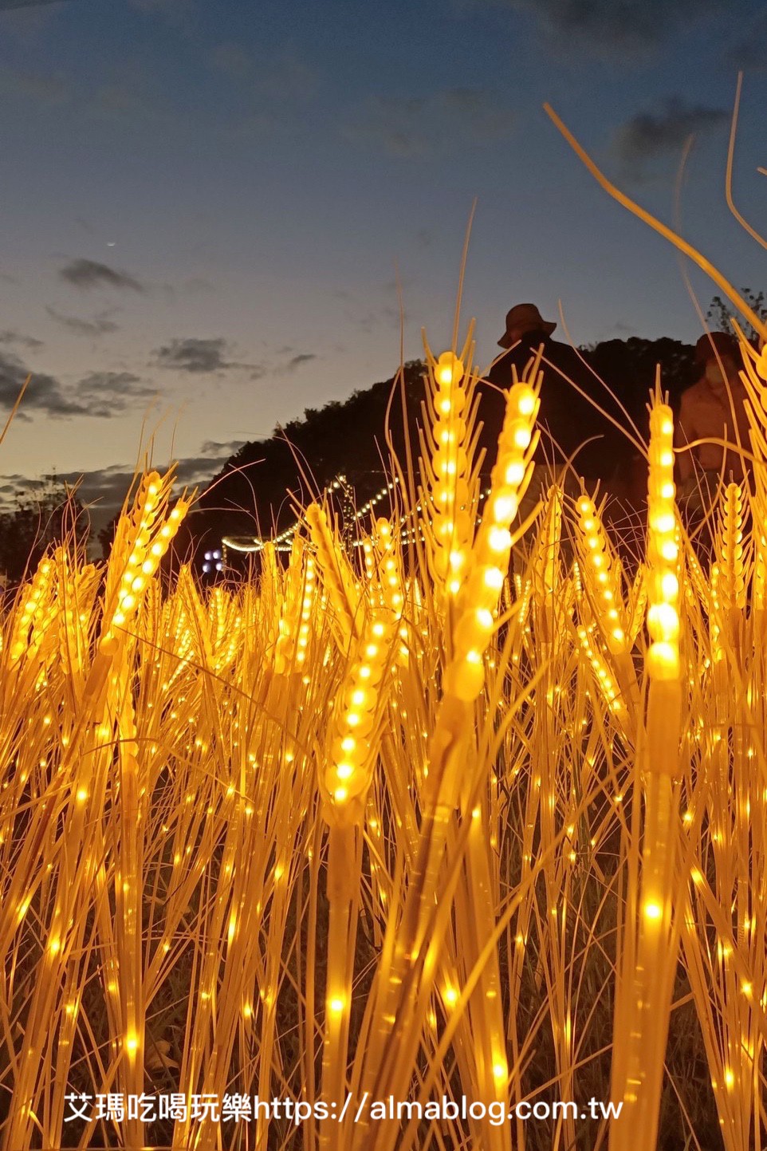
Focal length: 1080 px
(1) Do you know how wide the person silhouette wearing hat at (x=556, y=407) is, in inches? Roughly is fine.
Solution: 20 in
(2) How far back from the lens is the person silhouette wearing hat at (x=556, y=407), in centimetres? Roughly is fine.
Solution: 400 cm
